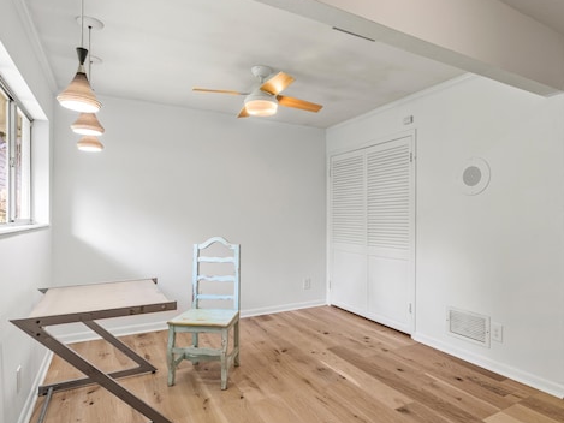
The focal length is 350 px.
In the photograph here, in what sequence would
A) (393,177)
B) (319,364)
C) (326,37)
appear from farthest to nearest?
(393,177), (319,364), (326,37)

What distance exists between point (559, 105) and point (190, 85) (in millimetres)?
2995

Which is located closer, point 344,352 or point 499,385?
point 499,385

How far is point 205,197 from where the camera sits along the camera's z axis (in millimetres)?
4140

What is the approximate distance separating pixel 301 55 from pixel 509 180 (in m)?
1.88

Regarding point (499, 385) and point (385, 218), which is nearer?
point (499, 385)

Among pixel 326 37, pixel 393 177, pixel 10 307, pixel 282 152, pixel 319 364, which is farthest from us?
pixel 282 152

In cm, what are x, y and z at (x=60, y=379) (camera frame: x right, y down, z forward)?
(-168, 128, 272)

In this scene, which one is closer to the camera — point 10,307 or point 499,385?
point 10,307

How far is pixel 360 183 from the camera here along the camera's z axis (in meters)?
4.30

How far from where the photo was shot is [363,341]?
342 cm

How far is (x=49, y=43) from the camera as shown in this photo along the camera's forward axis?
262cm

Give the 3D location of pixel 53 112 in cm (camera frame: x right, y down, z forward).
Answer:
(-216, -94, 347)

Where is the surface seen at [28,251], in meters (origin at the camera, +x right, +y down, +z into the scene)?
(-1.69, 0.27, 2.42)

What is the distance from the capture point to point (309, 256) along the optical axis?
4.77 m

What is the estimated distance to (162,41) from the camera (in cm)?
254

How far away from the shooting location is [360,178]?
430 centimetres

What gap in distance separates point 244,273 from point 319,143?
2.03m

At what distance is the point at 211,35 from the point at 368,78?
1428 millimetres

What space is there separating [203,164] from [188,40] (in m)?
1.76

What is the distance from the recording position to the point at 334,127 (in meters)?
4.73

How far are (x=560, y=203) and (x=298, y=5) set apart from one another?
220 centimetres

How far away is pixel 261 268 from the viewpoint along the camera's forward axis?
4439 millimetres
